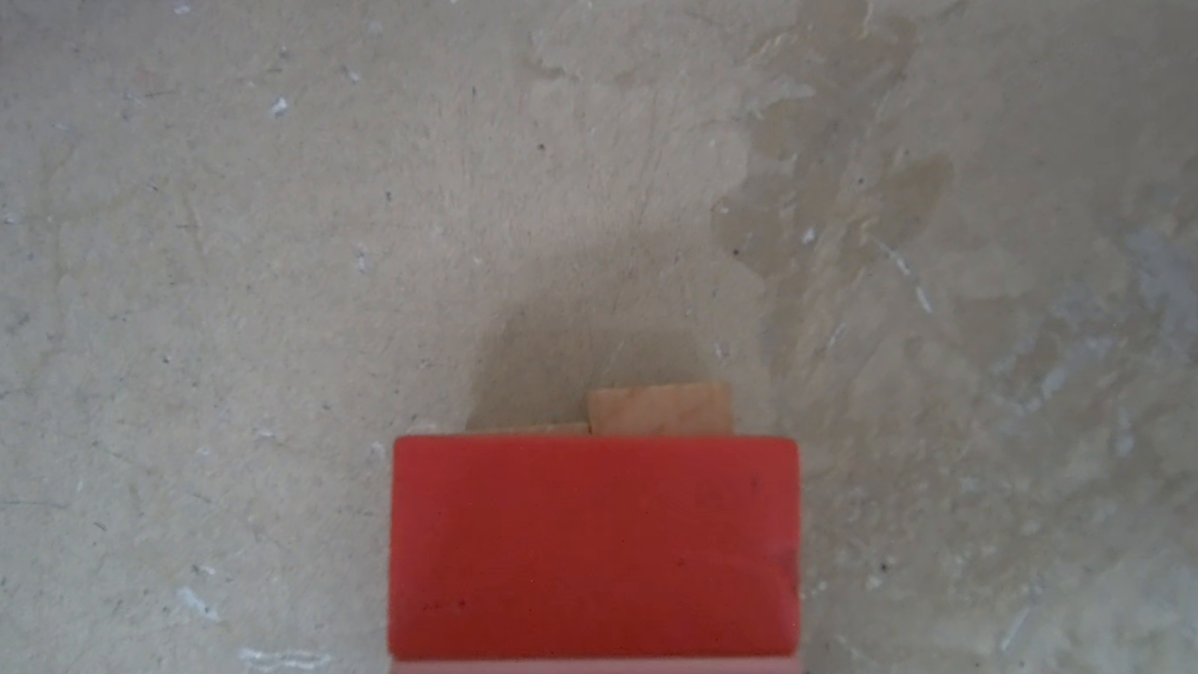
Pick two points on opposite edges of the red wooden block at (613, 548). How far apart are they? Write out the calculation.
Real span ~ 5.8 cm
Endpoints: (391, 548), (796, 548)
Apparent span = 796 - 391 = 405 px
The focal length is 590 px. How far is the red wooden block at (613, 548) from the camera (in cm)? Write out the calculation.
Distance from the camera = focal length * real span / apparent span = 590 * 5.8 / 405 = 8.4 cm
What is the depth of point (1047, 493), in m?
0.12
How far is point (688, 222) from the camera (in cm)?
11.7
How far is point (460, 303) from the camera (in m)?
0.12
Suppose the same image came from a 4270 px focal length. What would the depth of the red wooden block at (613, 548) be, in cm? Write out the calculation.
Distance from the camera = focal length * real span / apparent span = 4270 * 5.8 / 405 = 61.2 cm
